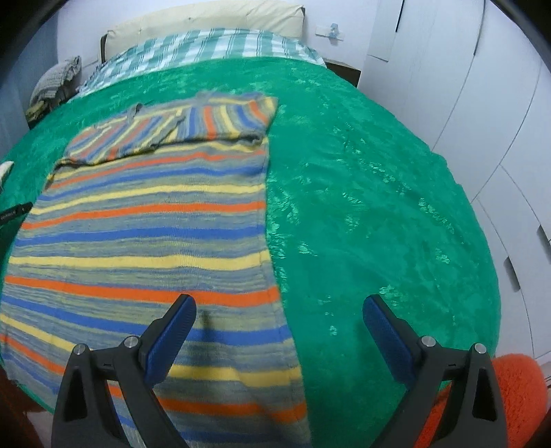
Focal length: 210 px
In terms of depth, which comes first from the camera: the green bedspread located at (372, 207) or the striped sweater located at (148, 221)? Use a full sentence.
In the depth comparison of the green bedspread located at (372, 207) and the striped sweater located at (148, 221), the closer one is the striped sweater.

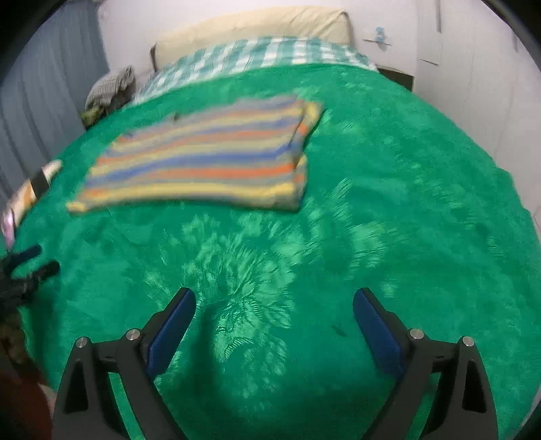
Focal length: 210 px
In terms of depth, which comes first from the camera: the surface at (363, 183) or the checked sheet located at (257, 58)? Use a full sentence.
In the depth comparison of the surface at (363, 183) and the checked sheet located at (257, 58), the closer one is the surface at (363, 183).

